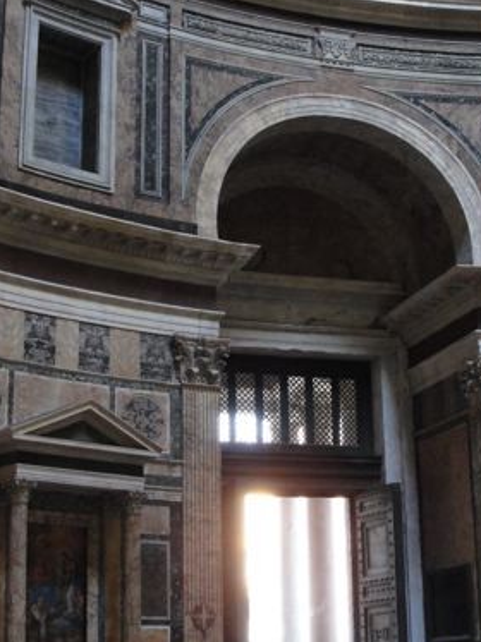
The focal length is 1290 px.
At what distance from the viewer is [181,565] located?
19861 mm

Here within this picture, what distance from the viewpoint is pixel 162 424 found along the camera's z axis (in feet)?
67.1

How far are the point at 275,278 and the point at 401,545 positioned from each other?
543 cm

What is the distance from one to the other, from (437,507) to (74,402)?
25.3 ft

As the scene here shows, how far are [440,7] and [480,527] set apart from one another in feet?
31.3

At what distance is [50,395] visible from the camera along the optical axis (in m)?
19.3

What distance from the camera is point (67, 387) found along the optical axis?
19566 mm

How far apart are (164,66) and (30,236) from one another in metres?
4.38

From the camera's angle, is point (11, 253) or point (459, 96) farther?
point (459, 96)

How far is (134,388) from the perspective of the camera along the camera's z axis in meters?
20.3

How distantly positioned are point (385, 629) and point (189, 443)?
6.06m

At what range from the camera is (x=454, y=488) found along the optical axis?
75.5ft

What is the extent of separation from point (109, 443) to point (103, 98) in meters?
5.81

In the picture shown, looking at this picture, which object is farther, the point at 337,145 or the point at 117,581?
the point at 337,145

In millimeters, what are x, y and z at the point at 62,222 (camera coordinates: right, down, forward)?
(-2668, -1483, 19280)

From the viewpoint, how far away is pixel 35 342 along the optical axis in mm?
19329

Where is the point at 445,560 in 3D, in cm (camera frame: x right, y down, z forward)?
(365, 425, 2312)

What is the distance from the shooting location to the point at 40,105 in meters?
20.9

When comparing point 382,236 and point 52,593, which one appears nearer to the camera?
point 52,593

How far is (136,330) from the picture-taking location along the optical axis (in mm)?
20505

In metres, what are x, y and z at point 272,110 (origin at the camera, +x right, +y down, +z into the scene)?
(0.56, -3.72, 22.58)
